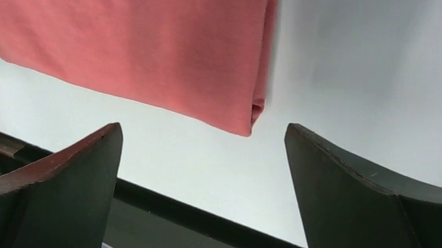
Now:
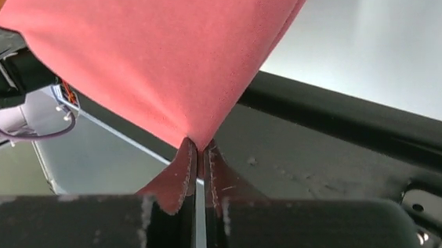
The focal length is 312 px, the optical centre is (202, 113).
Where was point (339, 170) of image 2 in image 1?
out of view
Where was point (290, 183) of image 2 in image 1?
out of view
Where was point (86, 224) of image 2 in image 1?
on the gripper
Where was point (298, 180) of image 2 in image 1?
out of view
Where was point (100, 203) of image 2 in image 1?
on the gripper
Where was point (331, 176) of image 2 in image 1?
out of view
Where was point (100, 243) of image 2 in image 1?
on the gripper
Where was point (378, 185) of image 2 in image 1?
out of view
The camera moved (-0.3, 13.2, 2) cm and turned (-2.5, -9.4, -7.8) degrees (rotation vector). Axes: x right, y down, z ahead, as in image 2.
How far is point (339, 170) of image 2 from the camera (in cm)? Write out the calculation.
Match in image 1: out of view, so can't triangulate
Estimated depth ≈ 24.6 cm
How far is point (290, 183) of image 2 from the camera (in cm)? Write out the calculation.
Match in image 1: out of view, so can't triangulate
Estimated depth ≈ 28.5 cm
